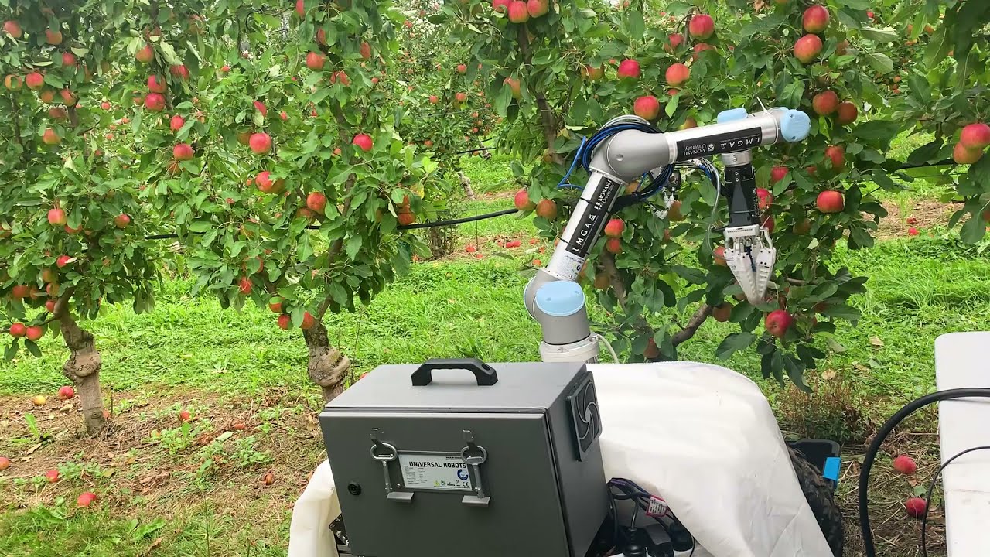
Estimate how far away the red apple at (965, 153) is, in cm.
169.1
